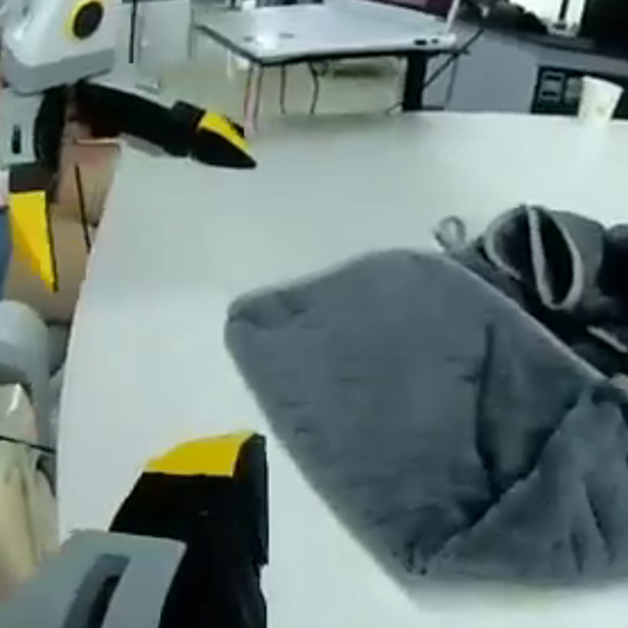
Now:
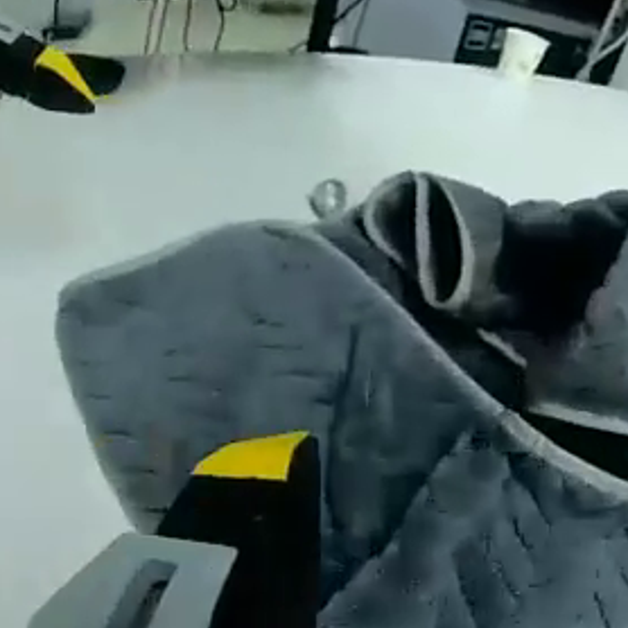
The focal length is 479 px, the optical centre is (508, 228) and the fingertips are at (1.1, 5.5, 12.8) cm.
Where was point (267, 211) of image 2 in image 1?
[400, 241]
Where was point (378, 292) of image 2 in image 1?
[504, 300]
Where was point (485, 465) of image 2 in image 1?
[602, 414]
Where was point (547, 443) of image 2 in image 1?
out of view
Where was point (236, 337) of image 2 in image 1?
[390, 335]
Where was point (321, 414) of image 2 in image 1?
[467, 388]
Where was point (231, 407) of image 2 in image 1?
[395, 384]
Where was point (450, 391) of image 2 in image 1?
[569, 369]
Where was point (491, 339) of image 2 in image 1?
[599, 333]
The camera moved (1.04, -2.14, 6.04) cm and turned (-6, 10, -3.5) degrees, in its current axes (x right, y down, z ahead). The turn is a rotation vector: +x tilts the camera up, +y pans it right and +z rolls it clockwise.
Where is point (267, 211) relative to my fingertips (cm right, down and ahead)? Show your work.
Match in image 1: (400, 241)
Lens distortion: too large to triangulate
Depth by eye ≈ 28.7 cm
Right of the camera ≈ -15.9 cm
Down from the camera ≈ -1.1 cm
From the fingertips = (right, down, depth) - fingertips = (-15.9, -1.1, 28.7) - (1.1, 5.5, 12.8) = (-17.0, -6.6, 15.9) cm
Between the fingers? no
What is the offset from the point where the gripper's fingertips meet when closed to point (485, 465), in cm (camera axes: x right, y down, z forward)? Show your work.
Match in image 1: (602, 414)
Lens distortion: large, but it mostly cancels out here
Corrected for the turn = (602, 414) rotated by (6, -10, 3.5) degrees = (506, 358)
Parallax in y = 358 - 465 = -107 px
Pixels from centre = 358 - 228 = 130 px
Depth = (focal length × move down - pixels from centre × move ahead) / parallax = (479 × (-2.14) - 130 × 6.04) / (-107) = (-1025.06 - 785.2) / (-107) = -1810.26 / (-107) = 16.9 cm
Right of the camera ≈ -0.9 cm
Down from the camera ≈ 9.1 cm
From the fingertips = (right, down, depth) - fingertips = (-0.9, 9.1, 16.9) - (1.1, 5.5, 12.8) = (-2.0, 3.6, 4.1) cm
Between the fingers? no
